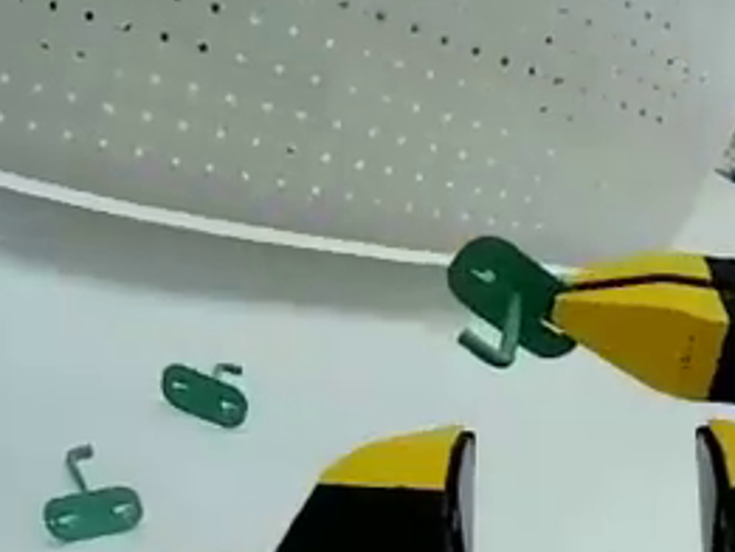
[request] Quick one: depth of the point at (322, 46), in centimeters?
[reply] 35.8 centimeters
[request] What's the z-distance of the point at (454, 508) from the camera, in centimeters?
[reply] 9.4 centimeters
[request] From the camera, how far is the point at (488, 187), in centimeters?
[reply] 46.5 centimeters
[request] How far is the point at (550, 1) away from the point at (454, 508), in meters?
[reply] 0.378 meters
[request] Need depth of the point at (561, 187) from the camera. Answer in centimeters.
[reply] 48.7 centimeters
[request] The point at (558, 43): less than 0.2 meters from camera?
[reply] no
